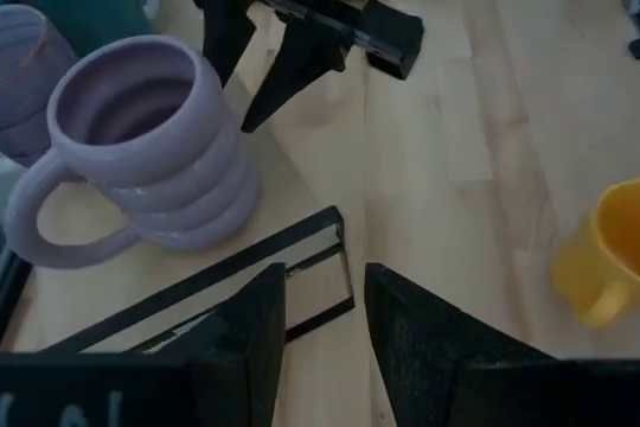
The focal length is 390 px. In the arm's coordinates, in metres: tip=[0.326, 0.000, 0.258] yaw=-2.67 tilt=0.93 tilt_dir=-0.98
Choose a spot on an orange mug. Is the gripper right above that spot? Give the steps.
Orange mug: at (614, 262)
Going straight down, the gripper lands at: (356, 404)
Gap right in the picture ≈ 0.182 m
Gap up in the picture ≈ 0.070 m
Picture right, in the arm's axes = (cos(yaw), sin(yaw)) = (cos(-2.67), sin(-2.67)) = (-0.891, -0.454)
Picture up, in the arm's axes = (-sin(yaw), cos(yaw)) = (0.454, -0.891)
Move = gap right · picture right + gap up · picture up = 0.182 · (-0.891, -0.454) + 0.070 · (0.454, -0.891) = (-0.130, -0.145) m
New position = tip + move = (0.326, 0.000) + (-0.130, -0.145) = (0.196, -0.145) m
Distance to move = √((-0.130)² + (-0.145)²) = 0.195 m
Lined up (within 0.02 m)? 0.195 ≥ 0.02, so no
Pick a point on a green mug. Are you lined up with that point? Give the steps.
Green mug: at (95, 23)
Going straight down, the gripper lands at: (356, 404)
Gap right in the picture ≈ -0.185 m
Gap up in the picture ≈ 0.260 m
Picture right, in the arm's axes = (cos(yaw), sin(yaw)) = (cos(-2.67), sin(-2.67)) = (-0.891, -0.454)
Picture up, in the arm's axes = (-sin(yaw), cos(yaw)) = (0.454, -0.891)
Move = gap right · picture right + gap up · picture up = -0.185 · (-0.891, -0.454) + 0.260 · (0.454, -0.891) = (0.283, -0.148) m
New position = tip + move = (0.326, 0.000) + (0.283, -0.148) = (0.609, -0.148) m
Distance to move = √(0.283² + (-0.148)²) = 0.319 m
Lined up (within 0.02 m)? 0.319 ≥ 0.02, so no
